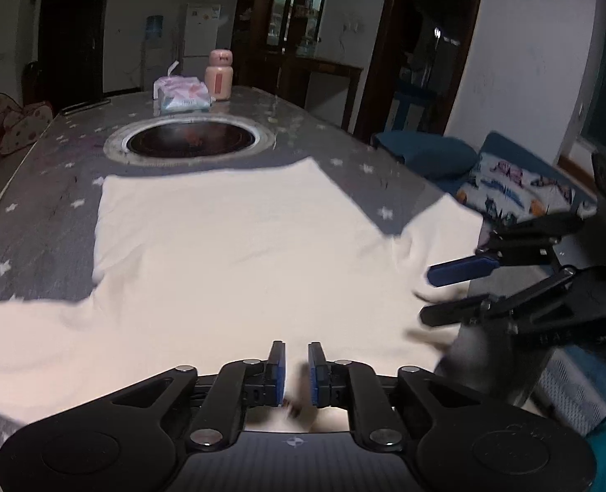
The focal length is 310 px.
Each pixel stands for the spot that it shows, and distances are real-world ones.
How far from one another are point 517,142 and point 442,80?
2205 mm

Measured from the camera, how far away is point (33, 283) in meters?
0.191

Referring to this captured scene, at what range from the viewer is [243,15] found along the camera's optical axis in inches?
144.00

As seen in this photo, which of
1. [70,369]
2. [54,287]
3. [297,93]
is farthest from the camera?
[297,93]

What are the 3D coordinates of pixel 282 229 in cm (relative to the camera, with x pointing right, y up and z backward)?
(-2.0, 1.6, -30.2)

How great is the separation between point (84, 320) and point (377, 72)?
266.3cm

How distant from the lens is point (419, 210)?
41.1cm

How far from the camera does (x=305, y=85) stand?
2929 mm

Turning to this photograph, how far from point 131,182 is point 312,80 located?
3036 millimetres

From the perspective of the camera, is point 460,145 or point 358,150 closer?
point 358,150

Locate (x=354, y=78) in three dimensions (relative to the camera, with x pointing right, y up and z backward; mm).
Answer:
(452, 1473, -2381)

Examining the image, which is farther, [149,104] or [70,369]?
[149,104]

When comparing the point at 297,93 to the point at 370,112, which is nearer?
the point at 370,112

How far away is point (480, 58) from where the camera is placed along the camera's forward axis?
57.51 inches

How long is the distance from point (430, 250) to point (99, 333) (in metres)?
0.321

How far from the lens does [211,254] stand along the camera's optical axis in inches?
9.96

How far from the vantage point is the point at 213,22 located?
336.0cm

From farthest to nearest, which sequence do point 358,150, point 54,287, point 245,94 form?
point 245,94, point 358,150, point 54,287

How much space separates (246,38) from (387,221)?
4.656m

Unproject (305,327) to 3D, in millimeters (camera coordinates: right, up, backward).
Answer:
(2, -57, -211)

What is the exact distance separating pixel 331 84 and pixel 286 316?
9.718 ft

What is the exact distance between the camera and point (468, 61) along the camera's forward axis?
1538mm

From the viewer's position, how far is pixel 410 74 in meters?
3.169
